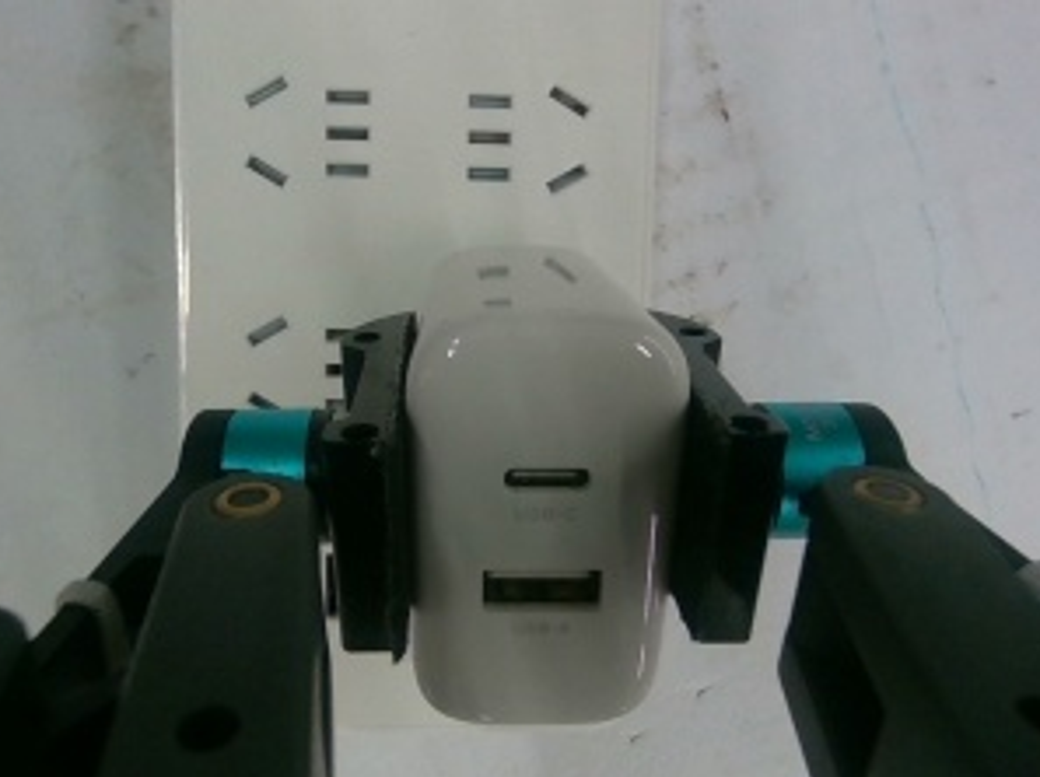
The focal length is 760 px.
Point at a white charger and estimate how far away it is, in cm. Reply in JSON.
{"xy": [548, 383], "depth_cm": 8.8}
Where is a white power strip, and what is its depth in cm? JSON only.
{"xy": [414, 131], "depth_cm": 13.5}
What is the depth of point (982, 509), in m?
0.180
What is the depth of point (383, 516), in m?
0.083
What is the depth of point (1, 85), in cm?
15.8
